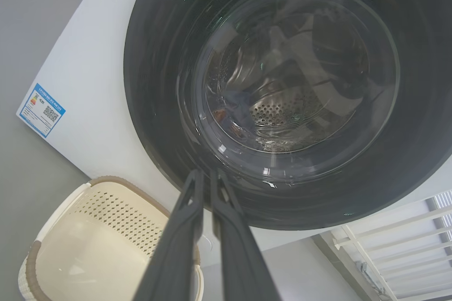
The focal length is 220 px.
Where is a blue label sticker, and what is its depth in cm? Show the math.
Pixel: (43, 111)
Endpoints: (27, 98), (56, 123)
Span in the image = sqrt((56 - 27)^2 + (123 - 98)^2) = 38 px
Physical span ≈ 7.6 cm
Depth = focal length * physical span / span in the image = 220 * 7.6 / 38 = 44.0 cm
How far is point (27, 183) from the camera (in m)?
0.41
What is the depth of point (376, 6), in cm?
26.2
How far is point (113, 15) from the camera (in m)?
0.33
